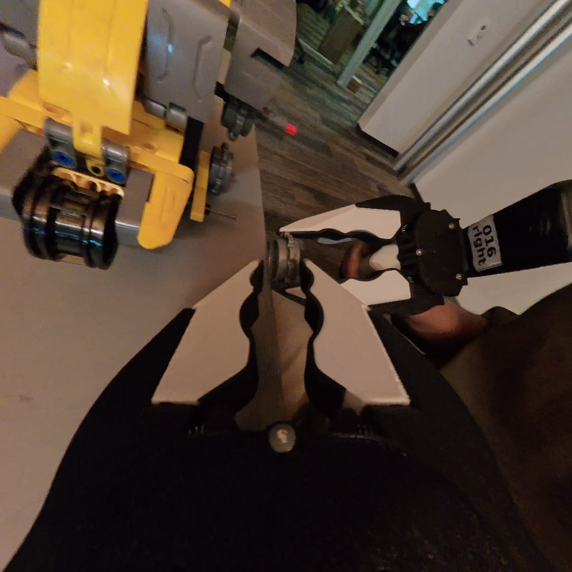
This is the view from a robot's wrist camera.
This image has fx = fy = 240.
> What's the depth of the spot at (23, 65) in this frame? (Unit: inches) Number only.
6.9
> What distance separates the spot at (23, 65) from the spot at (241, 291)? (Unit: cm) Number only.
24.8
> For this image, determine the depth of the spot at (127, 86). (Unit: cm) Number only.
8.2
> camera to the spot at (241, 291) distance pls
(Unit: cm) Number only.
10.5
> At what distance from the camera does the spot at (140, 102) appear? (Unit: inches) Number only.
3.8
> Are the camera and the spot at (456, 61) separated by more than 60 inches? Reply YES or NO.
YES
